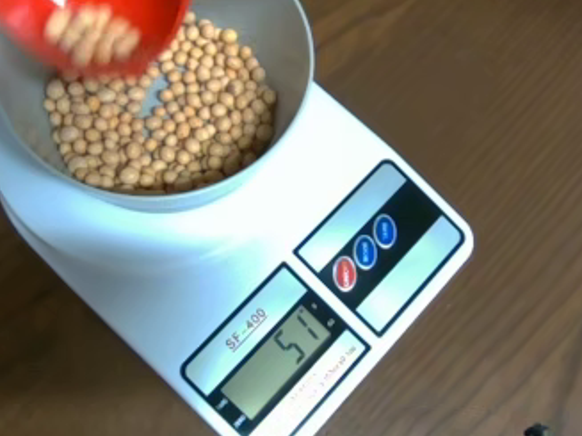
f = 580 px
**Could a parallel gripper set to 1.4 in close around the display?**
yes

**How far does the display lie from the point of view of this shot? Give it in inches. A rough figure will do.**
10 in

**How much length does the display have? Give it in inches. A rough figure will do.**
2 in

